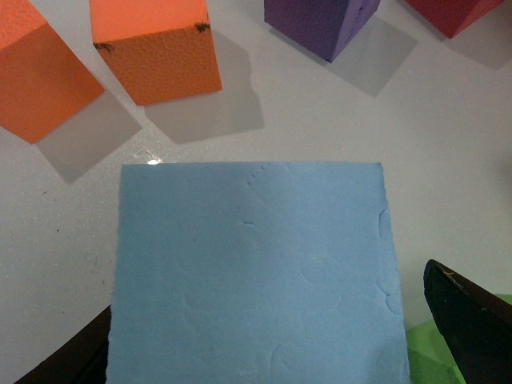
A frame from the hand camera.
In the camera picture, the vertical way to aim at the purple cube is up.
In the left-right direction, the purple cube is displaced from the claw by 0.034 m to the right.
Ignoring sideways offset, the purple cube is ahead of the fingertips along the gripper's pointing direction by 0.150 m.
